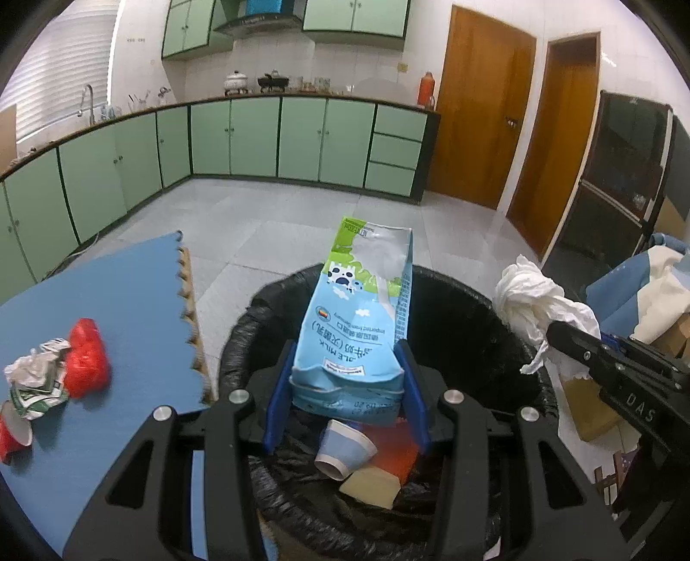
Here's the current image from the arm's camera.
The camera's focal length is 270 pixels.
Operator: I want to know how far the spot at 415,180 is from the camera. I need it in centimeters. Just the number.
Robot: 190.6
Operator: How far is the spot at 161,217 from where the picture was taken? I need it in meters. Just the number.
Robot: 1.476
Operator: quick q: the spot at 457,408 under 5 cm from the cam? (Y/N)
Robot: N
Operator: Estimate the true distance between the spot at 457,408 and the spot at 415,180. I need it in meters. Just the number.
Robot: 2.076
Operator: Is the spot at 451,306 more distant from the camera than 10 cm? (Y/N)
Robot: Y
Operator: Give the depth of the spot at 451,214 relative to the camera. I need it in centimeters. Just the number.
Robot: 202.1
